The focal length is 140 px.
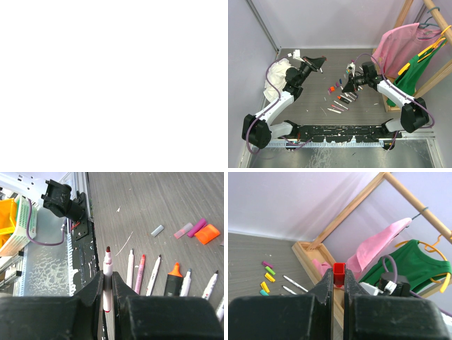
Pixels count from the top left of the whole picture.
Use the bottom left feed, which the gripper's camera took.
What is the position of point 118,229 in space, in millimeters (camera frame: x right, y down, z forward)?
(23, -83, 401)

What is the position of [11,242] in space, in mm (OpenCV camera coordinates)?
(-492, -78, 677)

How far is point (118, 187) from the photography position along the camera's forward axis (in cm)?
44.4

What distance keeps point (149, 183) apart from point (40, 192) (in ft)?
0.992

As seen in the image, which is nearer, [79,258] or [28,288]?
[79,258]

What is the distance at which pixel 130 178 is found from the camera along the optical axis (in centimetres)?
42.0

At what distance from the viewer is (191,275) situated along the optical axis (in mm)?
263

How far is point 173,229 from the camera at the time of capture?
305 millimetres

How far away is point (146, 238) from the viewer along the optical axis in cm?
34.0

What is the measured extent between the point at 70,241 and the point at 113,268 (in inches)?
9.53

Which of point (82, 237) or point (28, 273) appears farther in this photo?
point (28, 273)

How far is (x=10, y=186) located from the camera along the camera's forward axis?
0.354 m

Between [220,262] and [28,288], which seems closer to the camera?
[220,262]

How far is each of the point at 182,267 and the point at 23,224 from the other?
0.696 metres

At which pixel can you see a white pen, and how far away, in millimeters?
(211, 284), 237 millimeters

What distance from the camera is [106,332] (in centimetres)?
34.3

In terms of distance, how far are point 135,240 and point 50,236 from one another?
1.426 ft

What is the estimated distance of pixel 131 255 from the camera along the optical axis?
0.347 metres
